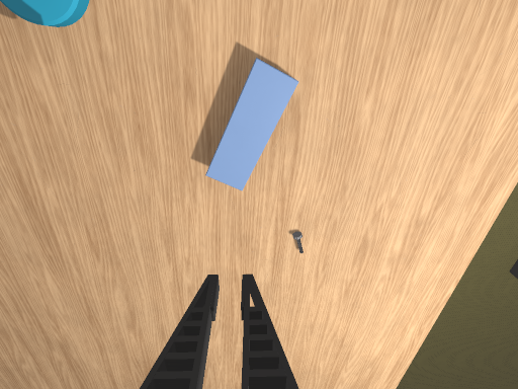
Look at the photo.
**Determine whether the bolt at column 296, row 237 is within 10 centimetres of the end-effector fingertips.
A. Yes
B. No**
B.

**What is the fingertip distance to the block at column 251, row 124?
A. 21.5 centimetres
B. 44.4 centimetres
C. 91.8 centimetres
D. 10.4 centimetres**
A.

**how far forward along the gripper's axis is the surface at column 37, row 8 relative to the finger tips
A. 38.4 centimetres
B. 22.9 centimetres**
B.

**Would the hand remain short of the surface at column 428, row 93 following a 50 centimetres forward move along its axis?
A. No
B. Yes**
A.

**Relative to my gripper, is the surface at column 428, row 93 on the left or the right?
A. left
B. right**
B.

**Report the distance the surface at column 11, row 65 lies ahead of the fingertips along the gripper's heading.
A. 25.0 centimetres
B. 37.8 centimetres**
A.

**Determine the left-right offset of the surface at column 11, row 65 from the fingertips.
A. right by 25.8 centimetres
B. left by 25.8 centimetres**
B.

